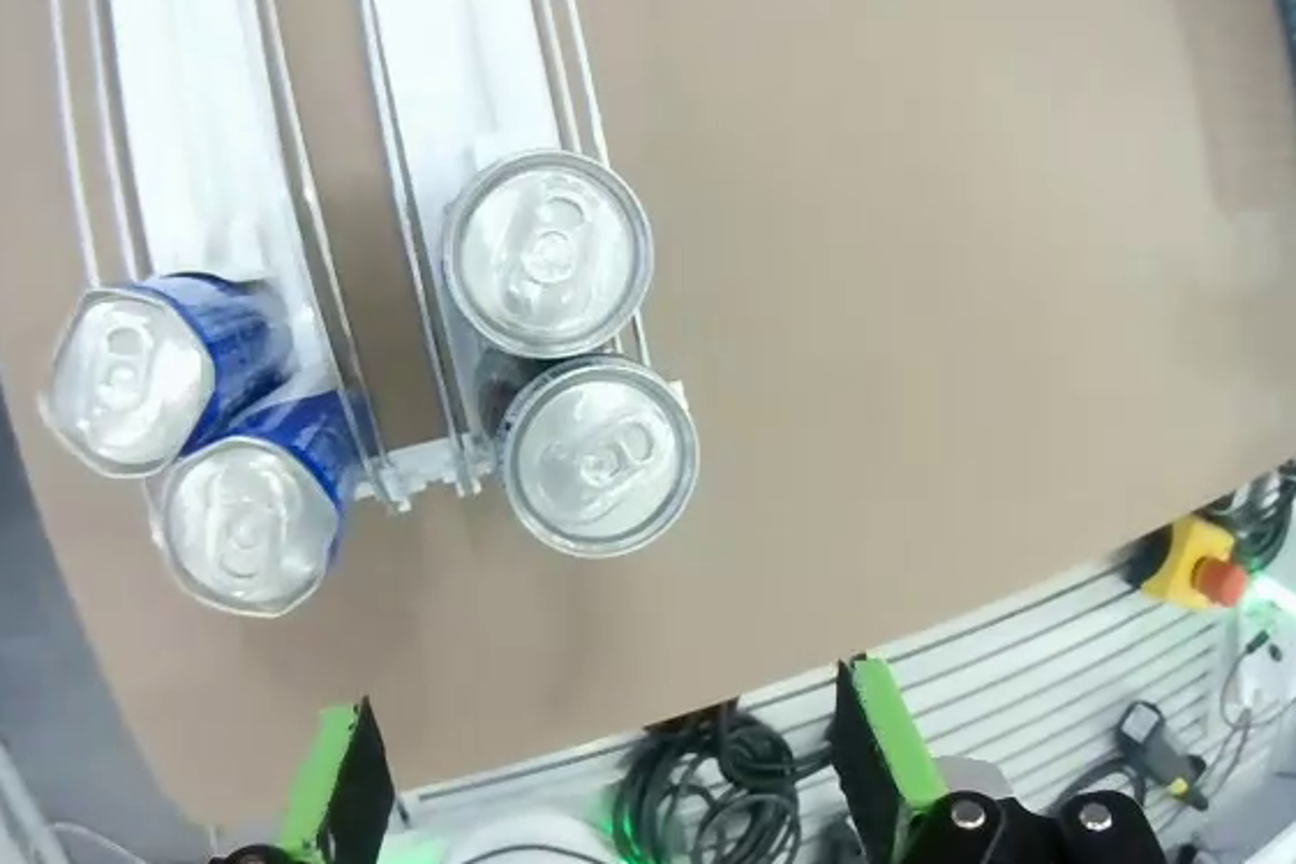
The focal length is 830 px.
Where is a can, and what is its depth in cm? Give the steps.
Pixel: (544, 255)
Edges: (442, 255), (652, 255)
Size in pixels = 652 - 442 = 210 px
Real size ≈ 5.4 cm
Depth = focal length · real size / size in pixels = 830 · 5.4 / 210 = 21.3 cm
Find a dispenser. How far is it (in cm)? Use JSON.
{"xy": [449, 12], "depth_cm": 31.4}
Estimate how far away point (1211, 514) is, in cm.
60.4
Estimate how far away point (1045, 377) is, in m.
0.41
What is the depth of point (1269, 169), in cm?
41.5
